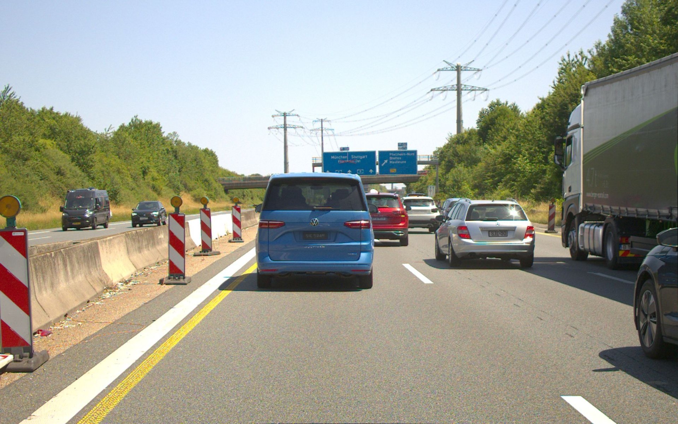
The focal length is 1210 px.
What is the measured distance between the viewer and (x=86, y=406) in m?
8.65

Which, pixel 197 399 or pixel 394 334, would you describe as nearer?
pixel 197 399

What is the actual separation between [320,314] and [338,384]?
19.1 ft

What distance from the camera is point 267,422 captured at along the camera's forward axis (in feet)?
26.6

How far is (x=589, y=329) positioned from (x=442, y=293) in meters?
5.17

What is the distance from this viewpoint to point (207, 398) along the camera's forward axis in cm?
900

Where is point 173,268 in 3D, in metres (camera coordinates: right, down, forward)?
(-3.42, 1.26, 25.26)

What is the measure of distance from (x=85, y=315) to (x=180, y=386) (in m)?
6.06

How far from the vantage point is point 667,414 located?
840 cm

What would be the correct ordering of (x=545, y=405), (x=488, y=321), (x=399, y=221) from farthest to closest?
(x=399, y=221), (x=488, y=321), (x=545, y=405)

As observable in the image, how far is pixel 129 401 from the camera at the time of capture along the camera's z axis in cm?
895

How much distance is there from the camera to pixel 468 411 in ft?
28.2

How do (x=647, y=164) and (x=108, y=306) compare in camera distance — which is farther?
(x=647, y=164)

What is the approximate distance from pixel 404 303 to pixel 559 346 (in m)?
4.99

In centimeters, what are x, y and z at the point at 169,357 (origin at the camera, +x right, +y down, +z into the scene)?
(-157, 139, 1135)

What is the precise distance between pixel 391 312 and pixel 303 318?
1.39m

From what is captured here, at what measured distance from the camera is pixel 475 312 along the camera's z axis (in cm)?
1566

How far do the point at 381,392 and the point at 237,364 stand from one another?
1.91 meters

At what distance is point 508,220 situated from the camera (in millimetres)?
24699

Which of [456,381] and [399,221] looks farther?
[399,221]

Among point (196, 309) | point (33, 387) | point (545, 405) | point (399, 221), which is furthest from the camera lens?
point (399, 221)

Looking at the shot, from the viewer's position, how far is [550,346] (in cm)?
1214

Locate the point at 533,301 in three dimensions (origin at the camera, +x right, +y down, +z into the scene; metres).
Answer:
(2.80, 1.33, 17.21)
